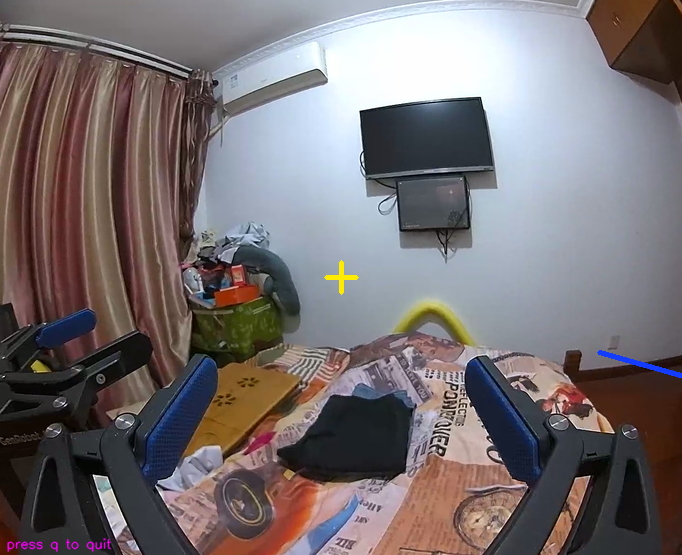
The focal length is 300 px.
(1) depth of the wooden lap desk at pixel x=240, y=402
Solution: Looks like 2.7 ft.
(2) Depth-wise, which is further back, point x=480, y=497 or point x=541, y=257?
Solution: Point x=541, y=257 is the more distant one.
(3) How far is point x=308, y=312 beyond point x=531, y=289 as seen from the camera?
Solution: Estimated 1.8 ft.
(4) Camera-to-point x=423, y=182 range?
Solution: 4.9 ft.
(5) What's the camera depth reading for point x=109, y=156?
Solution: 4.1 ft from the camera.
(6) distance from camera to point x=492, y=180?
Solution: Maybe 4.7 ft.
